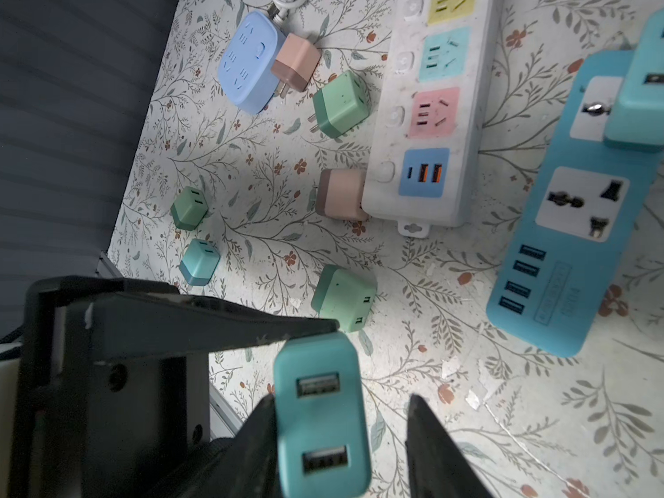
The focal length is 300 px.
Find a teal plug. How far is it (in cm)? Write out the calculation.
Pixel: (323, 419)
Opposite edges: (276, 426), (365, 415)
Apparent size = sqrt((365 - 276)^2 + (426 - 415)^2) = 90 px
True size: about 2.5 cm
Depth = focal length * true size / apparent size = 300 * 2.5 / 90 = 8.3 cm
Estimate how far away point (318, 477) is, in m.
0.079
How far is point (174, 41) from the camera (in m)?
0.564
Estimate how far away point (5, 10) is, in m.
0.447
